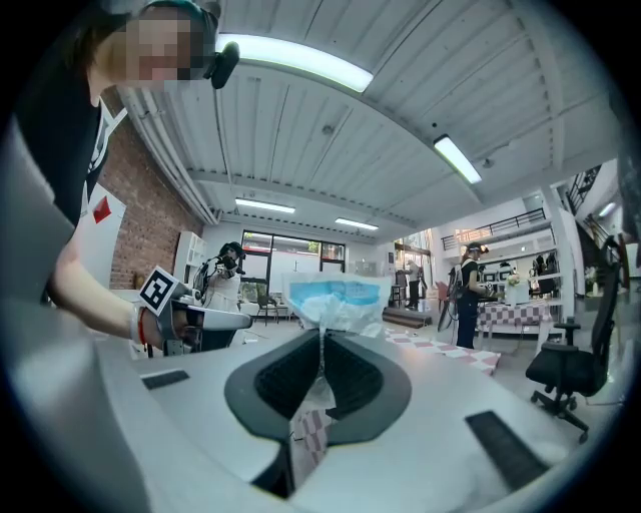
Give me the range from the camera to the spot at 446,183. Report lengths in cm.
219.7cm
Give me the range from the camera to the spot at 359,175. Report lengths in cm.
245.2cm
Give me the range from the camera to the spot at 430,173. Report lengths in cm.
208.2cm
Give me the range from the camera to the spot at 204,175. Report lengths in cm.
222.5cm
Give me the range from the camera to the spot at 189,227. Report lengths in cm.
293.1cm
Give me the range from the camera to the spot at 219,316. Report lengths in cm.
19.5cm
